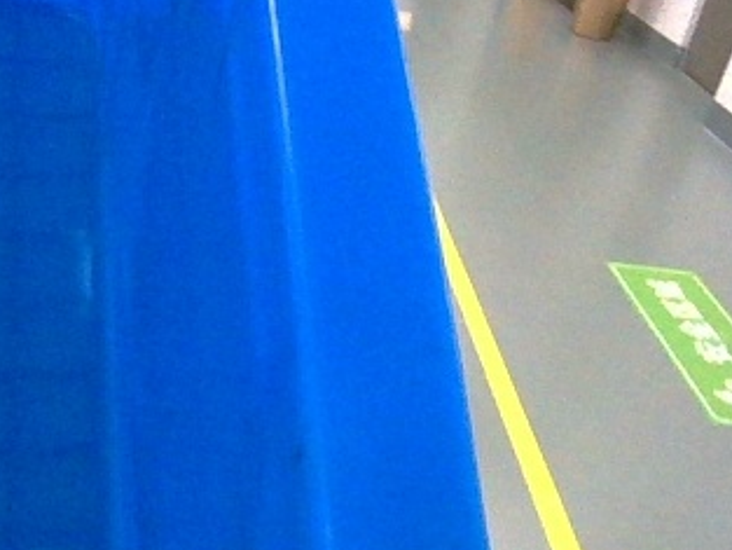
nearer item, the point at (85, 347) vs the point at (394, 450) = The point at (394, 450).
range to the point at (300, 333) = 8 cm.
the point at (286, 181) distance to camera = 9 cm.
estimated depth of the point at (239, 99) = 11 cm.
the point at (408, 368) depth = 8 cm.
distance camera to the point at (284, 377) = 8 cm.
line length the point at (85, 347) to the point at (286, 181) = 17 cm.
